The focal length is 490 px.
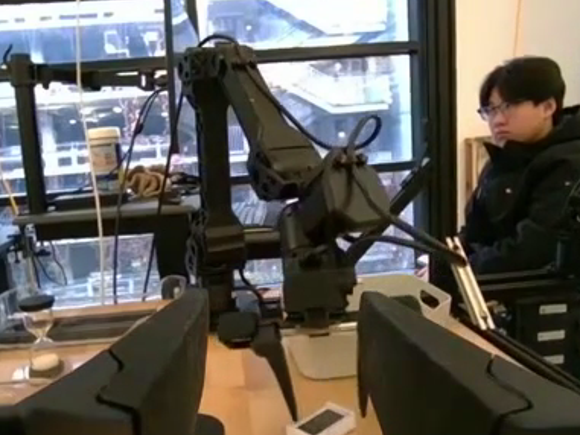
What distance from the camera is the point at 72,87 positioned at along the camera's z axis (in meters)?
1.276

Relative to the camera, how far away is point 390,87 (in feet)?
12.373

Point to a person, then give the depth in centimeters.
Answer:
(529,175), 146.2 centimeters

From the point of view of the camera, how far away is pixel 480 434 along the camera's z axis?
6.3 cm

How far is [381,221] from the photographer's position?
0.451 metres

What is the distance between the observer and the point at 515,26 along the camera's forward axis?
3.099m

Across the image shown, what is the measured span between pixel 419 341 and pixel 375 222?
37.1 centimetres

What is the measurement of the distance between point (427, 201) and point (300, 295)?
419 millimetres

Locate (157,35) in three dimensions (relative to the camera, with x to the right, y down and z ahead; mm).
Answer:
(-908, -1243, 3299)

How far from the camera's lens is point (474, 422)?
6.4 cm

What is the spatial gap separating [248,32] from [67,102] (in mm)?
1343

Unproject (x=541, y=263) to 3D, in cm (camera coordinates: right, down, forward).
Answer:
(63.8, 12.0, 133.2)

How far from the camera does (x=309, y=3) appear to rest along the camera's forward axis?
3532mm

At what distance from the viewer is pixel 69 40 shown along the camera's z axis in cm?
318.4

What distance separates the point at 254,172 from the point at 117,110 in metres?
2.395

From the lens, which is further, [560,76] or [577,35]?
[577,35]

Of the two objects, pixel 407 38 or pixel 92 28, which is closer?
pixel 92 28

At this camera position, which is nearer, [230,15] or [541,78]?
[541,78]
